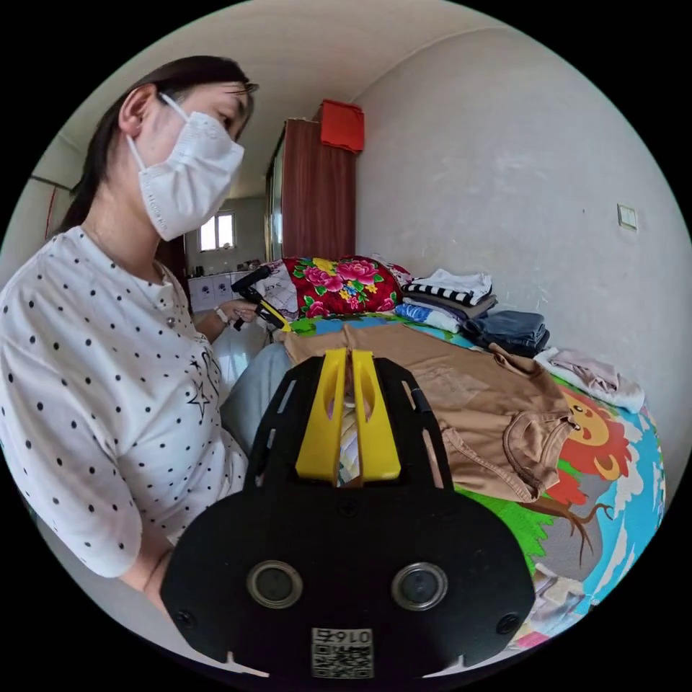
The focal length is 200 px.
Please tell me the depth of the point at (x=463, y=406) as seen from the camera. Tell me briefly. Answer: Looking through the camera, the point at (x=463, y=406) is about 38.5 centimeters away.
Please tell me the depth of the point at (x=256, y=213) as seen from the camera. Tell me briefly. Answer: Looking through the camera, the point at (x=256, y=213) is about 359.0 centimeters away.
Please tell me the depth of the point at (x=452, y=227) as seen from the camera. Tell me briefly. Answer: Looking through the camera, the point at (x=452, y=227) is about 105.3 centimeters away.
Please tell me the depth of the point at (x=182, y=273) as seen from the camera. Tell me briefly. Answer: Looking through the camera, the point at (x=182, y=273) is about 290.0 centimeters away.
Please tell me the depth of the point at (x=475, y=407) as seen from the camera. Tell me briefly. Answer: Looking through the camera, the point at (x=475, y=407) is about 37.9 centimeters away.
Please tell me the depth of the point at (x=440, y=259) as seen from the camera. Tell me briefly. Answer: Looking through the camera, the point at (x=440, y=259) is about 119.4 centimeters away.
